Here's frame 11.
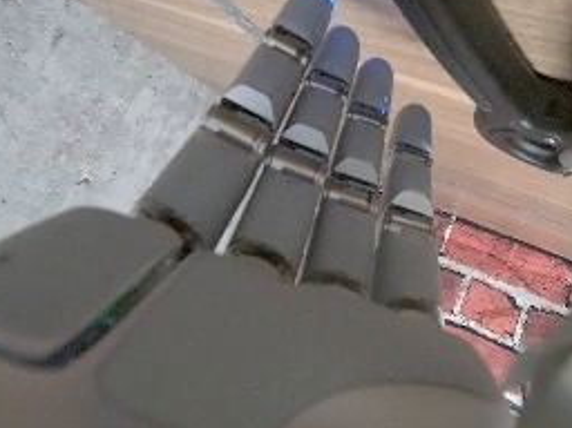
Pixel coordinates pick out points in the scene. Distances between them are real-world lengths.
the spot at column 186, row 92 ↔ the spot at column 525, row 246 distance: 0.508 m
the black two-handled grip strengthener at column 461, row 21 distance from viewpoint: 0.126 m
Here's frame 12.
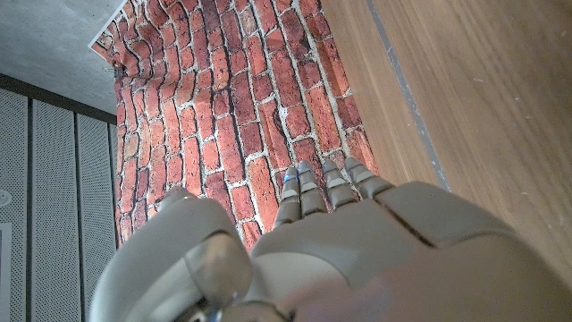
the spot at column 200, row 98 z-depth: 0.651 m
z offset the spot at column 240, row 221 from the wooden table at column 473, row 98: 0.397 m
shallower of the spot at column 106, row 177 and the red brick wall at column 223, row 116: the red brick wall at column 223, row 116
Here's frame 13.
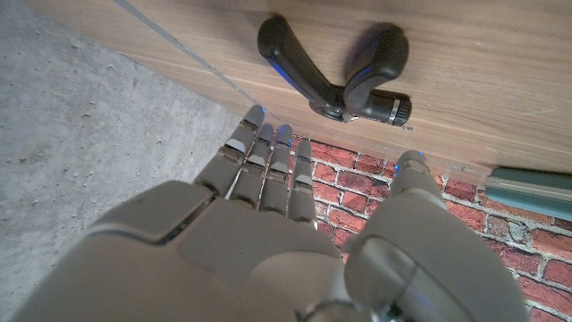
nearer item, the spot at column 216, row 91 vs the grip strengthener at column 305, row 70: the grip strengthener at column 305, row 70
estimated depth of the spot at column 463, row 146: 0.267 m
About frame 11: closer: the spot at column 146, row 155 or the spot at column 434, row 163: the spot at column 434, row 163
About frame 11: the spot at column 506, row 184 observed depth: 0.371 m
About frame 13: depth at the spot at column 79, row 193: 0.357 m
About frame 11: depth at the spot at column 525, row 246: 0.691 m
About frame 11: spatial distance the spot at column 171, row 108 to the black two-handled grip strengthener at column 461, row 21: 0.484 m
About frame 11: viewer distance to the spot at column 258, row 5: 0.247 m
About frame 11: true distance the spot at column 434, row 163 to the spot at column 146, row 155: 0.317 m
